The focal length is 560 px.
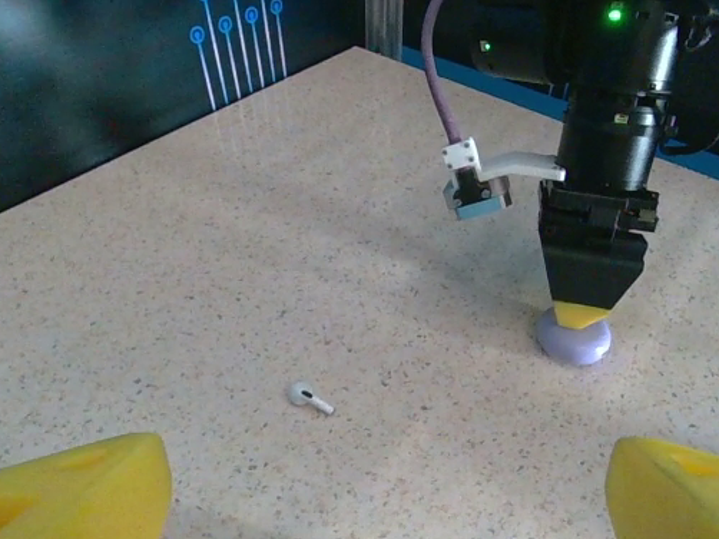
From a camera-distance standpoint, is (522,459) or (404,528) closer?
(404,528)

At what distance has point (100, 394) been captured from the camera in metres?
0.373

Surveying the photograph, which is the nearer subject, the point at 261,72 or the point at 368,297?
the point at 368,297

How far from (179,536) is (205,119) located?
1.490 ft

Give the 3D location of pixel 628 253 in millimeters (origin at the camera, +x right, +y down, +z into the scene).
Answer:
(159, -10, 322)

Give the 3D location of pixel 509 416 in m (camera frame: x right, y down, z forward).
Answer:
(0.096, 0.094, 0.354)

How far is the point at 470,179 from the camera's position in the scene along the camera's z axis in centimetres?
34.7

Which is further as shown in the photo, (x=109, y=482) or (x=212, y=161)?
(x=212, y=161)

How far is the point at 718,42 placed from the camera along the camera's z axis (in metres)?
0.519

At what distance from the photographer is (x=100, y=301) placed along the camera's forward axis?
17.03 inches

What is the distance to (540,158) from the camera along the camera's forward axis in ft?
1.142

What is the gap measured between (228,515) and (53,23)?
0.429 meters

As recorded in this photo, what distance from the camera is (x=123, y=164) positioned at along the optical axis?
0.567 meters

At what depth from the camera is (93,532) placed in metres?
0.073

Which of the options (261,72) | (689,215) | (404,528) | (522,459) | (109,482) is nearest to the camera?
(109,482)

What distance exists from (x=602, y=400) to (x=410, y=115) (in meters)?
0.386

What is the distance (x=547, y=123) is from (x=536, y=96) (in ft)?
0.275

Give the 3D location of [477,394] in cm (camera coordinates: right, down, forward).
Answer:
(7.8, 8.2, 36.6)

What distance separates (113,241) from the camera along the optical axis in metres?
0.483

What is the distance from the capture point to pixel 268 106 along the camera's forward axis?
0.645 m

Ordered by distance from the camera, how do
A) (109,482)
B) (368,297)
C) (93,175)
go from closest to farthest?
(109,482) → (368,297) → (93,175)

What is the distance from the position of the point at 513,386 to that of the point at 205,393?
204mm

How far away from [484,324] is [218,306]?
200 mm
